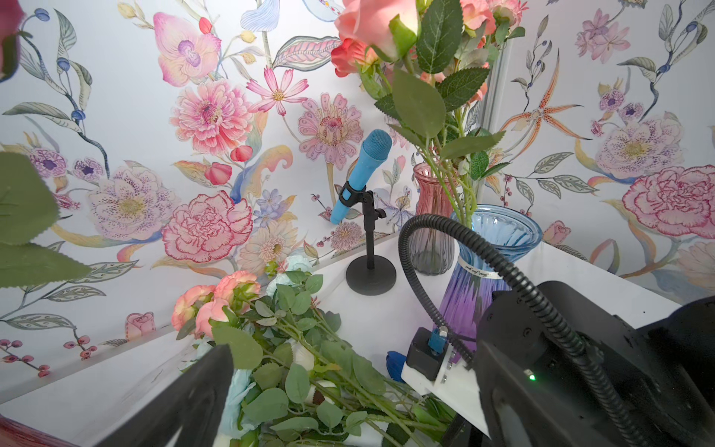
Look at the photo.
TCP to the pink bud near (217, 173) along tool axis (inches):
14.7
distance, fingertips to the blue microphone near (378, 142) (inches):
13.9
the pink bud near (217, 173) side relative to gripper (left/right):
left
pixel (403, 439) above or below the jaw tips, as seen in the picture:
below
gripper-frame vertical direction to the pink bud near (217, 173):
down
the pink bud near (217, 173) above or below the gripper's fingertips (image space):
above
